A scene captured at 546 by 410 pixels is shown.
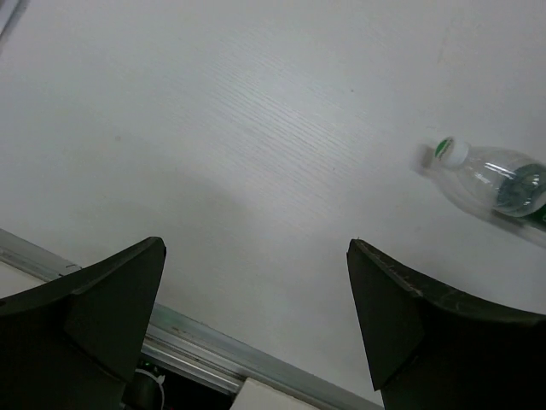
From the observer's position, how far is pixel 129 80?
317mm

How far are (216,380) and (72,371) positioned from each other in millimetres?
310

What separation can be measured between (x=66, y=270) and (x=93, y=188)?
8.5cm

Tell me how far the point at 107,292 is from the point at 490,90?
44.6 centimetres

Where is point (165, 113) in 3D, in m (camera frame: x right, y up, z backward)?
(-0.099, 0.093, -0.326)

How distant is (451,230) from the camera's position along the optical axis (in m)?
0.39

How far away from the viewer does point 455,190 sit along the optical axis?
1.260ft

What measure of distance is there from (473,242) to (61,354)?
0.43 meters

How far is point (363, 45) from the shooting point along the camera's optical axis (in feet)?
1.15

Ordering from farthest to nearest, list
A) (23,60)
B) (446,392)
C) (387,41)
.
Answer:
(387,41) > (23,60) > (446,392)

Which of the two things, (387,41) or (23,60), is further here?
(387,41)

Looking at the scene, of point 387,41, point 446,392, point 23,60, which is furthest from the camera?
point 387,41

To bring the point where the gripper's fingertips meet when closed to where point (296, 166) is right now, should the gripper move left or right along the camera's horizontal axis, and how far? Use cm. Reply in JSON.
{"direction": "right", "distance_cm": 3.7}

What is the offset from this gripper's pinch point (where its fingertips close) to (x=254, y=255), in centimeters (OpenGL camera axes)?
(-0.7, -3.3, -20.3)

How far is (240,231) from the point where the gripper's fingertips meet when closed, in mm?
200

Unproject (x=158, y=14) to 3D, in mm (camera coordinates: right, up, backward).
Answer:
(-103, 185, -316)

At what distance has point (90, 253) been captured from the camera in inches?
12.83

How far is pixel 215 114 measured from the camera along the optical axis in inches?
13.12

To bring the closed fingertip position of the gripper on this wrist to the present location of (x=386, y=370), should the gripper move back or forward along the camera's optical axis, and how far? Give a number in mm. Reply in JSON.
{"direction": "back", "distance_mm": 48}

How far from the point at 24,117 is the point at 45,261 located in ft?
0.45

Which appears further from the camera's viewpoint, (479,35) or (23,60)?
(479,35)

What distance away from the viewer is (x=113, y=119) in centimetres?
31.8

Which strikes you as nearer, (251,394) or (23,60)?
(23,60)

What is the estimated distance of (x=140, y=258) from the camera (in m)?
0.12

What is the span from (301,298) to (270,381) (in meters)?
0.10

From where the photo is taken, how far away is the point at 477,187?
1.217 feet

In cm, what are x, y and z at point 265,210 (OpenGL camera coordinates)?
(-0.1, -0.2, -35.0)
